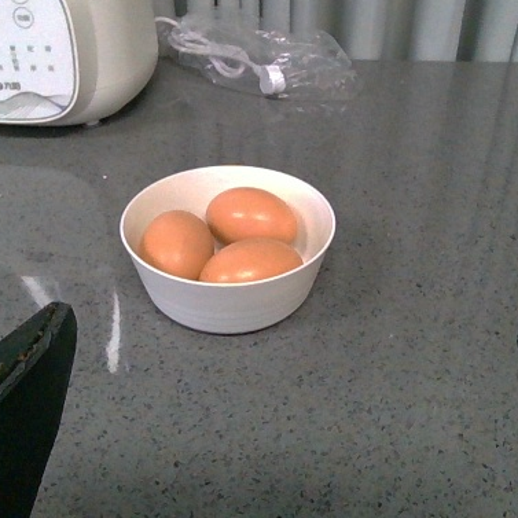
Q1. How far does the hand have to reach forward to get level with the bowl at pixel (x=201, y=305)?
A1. 132 mm

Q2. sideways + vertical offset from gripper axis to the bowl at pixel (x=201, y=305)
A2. Left: 29 mm, down: 113 mm

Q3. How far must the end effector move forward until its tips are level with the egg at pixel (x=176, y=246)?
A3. 164 mm

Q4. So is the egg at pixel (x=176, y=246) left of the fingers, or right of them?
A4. Left

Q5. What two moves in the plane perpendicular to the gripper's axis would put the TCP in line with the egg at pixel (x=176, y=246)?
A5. Left: 44 mm, down: 101 mm

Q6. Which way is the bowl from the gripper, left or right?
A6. Left

